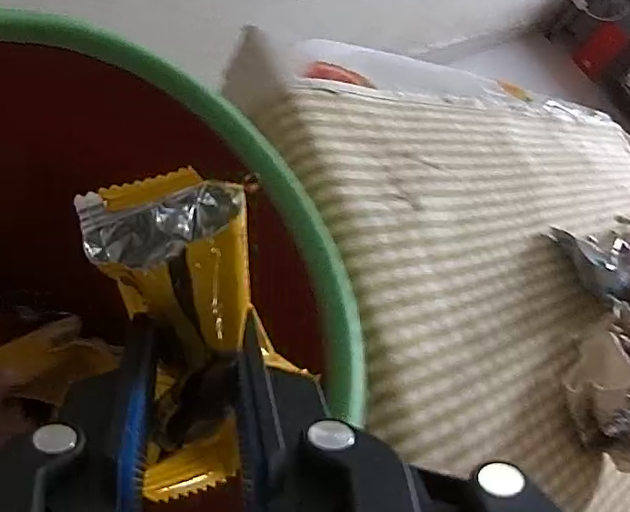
Pick the farther one: the spot at pixel (371, 230) or the striped mat at (455, 202).
The striped mat at (455, 202).
Let me know whether the yellow snack wrapper at (192, 275) is farther from the camera than 0.2 m.
No.
Looking at this photo, what's the depth of the spot at pixel (561, 66)?
Approx. 2.114 m.
Identify the one closer to the camera: the spot at pixel (523, 445) or the spot at pixel (100, 208).
The spot at pixel (100, 208).
Depth reading at the spot at pixel (571, 165)?
Approx. 0.485 m.
What is the depth value of the spot at pixel (455, 45)?
Approx. 1.429 m.
